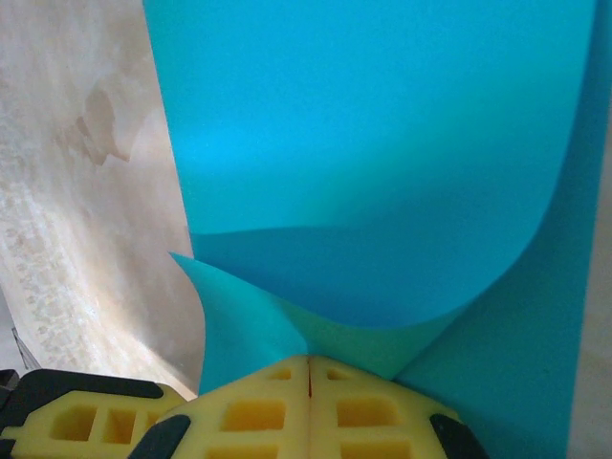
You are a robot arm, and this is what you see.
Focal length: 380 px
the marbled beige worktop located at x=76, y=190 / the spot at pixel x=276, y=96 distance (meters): 0.149
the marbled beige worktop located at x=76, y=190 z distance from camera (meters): 0.182
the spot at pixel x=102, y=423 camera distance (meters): 0.105
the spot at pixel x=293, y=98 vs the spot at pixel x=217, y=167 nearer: spot at pixel x=293, y=98
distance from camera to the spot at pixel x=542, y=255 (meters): 0.052
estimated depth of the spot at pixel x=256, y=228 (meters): 0.094
